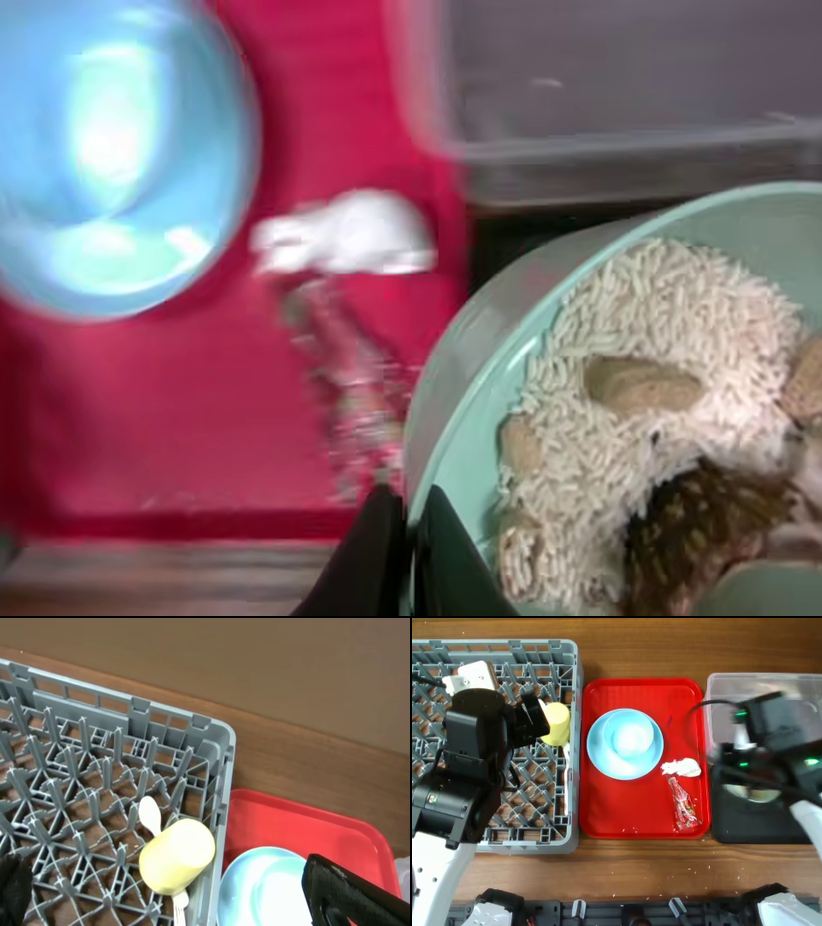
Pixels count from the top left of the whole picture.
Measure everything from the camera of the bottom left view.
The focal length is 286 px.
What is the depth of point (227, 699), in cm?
58.3
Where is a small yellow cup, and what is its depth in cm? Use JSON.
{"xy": [177, 856], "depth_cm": 30.4}
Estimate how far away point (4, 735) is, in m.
0.422
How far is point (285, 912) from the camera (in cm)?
39.4
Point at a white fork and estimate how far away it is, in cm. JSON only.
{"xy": [180, 907], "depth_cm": 35.9}
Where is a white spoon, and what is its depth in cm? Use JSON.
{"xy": [147, 813], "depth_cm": 40.7}
